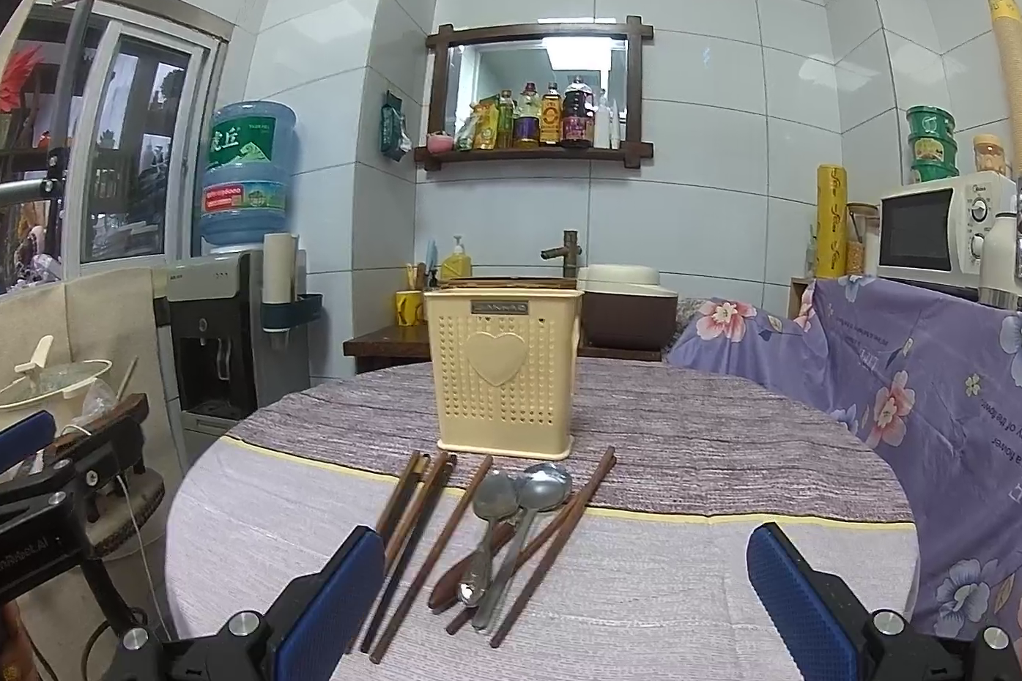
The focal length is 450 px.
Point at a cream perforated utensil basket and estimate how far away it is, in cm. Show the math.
Pixel: (504, 345)
Edges: (433, 369), (574, 375)
Size in pixels = √((574 − 433)² + (375 − 369)²) = 141 px
Actual size ≈ 13.5 cm
Distance = focal length × actual size ÷ size in pixels = 450 × 13.5 ÷ 141 = 43.1 cm
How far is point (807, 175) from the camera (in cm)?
124.2
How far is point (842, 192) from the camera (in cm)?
104.9
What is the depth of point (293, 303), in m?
0.92
